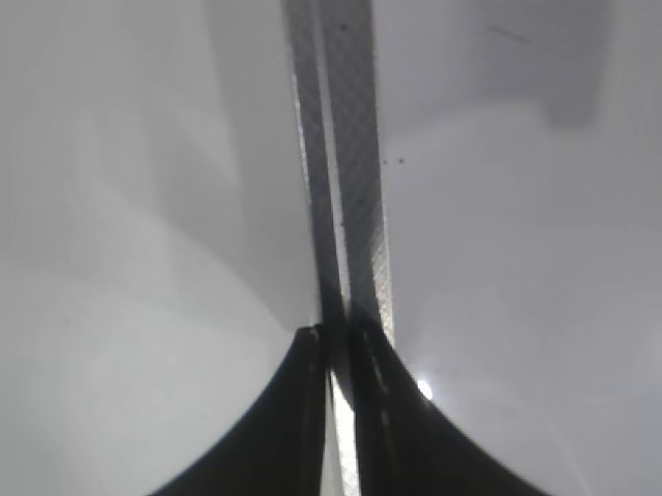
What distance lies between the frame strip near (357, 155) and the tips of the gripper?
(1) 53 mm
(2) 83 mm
(1)
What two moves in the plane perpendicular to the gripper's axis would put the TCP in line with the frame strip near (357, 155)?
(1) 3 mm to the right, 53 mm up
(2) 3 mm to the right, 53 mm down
(1)
